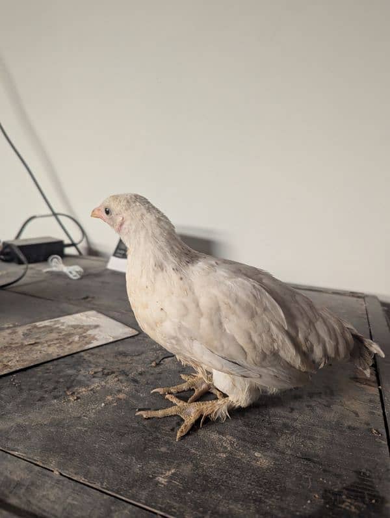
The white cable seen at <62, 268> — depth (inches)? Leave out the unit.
26
